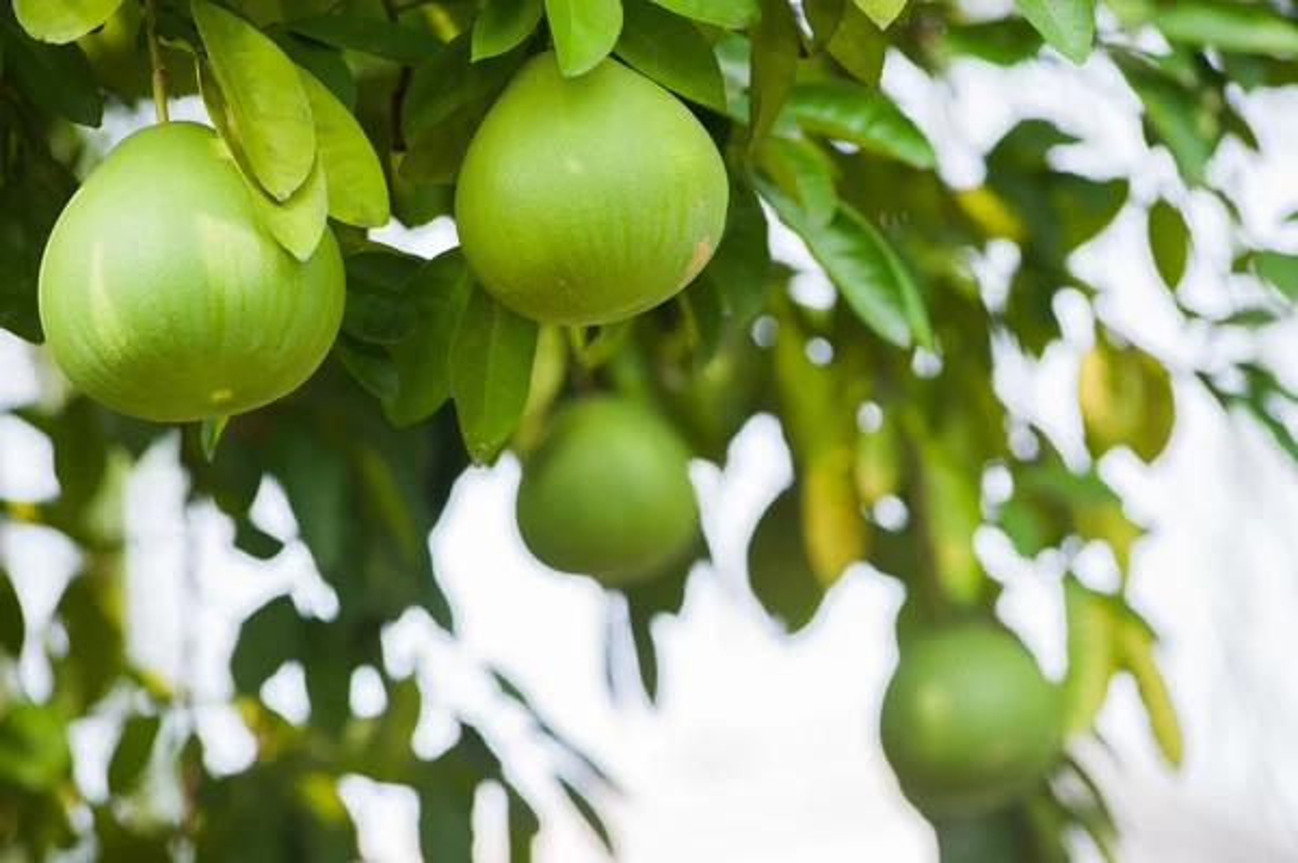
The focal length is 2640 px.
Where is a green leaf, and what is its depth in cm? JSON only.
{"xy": [429, 338], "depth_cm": 139.7}
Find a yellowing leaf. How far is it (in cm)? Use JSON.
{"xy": [347, 161], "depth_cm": 125.5}
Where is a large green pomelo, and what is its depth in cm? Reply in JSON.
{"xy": [182, 286], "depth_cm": 118.2}
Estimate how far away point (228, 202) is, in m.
1.20
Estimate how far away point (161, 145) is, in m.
1.21
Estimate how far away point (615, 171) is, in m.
1.24
